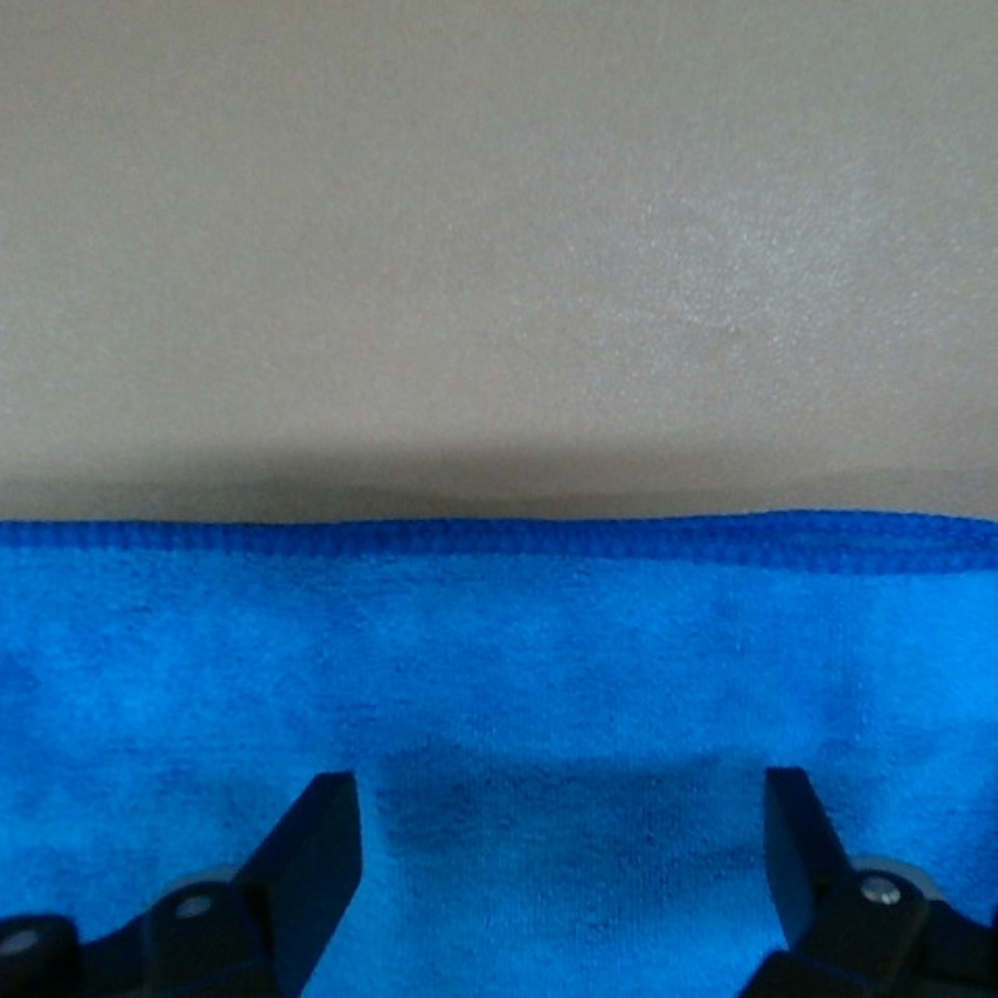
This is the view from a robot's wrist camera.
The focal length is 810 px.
Hand cam up/down from the gripper's centerline for the towel at (560, 705) = Up
the towel at (560, 705) z distance from camera = 15.1cm
